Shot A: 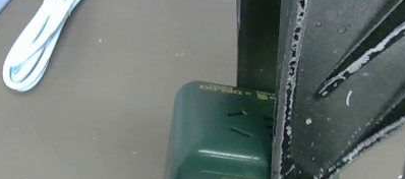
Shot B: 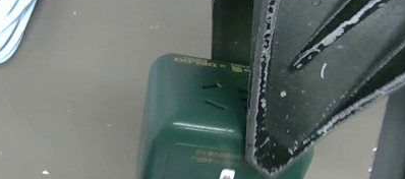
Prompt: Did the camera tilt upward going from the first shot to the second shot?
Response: no

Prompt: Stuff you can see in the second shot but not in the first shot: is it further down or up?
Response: down

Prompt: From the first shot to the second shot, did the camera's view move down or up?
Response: down

